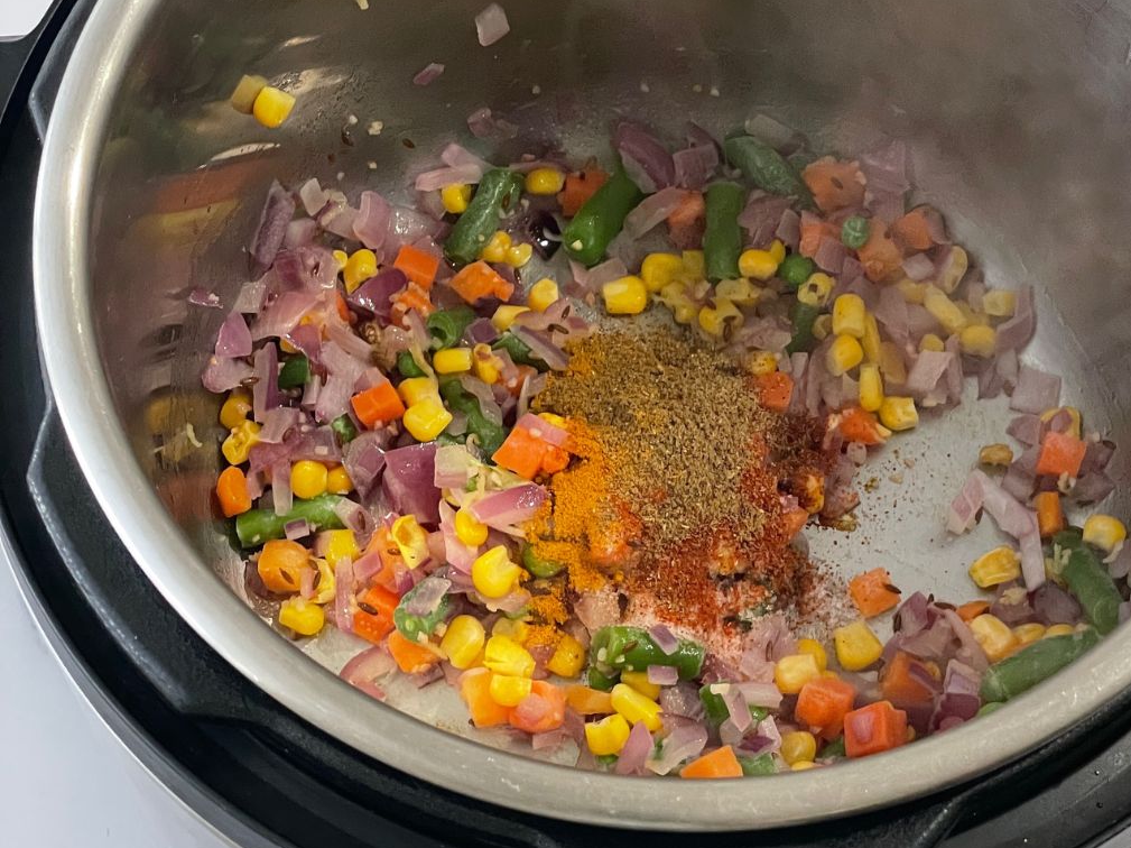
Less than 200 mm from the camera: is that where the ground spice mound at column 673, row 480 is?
No
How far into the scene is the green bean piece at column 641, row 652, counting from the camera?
40.4 cm
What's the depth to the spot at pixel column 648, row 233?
46.9 cm
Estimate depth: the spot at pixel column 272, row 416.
42.7 cm
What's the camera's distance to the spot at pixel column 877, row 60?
45.1 cm
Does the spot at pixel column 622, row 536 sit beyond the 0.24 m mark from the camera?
Yes
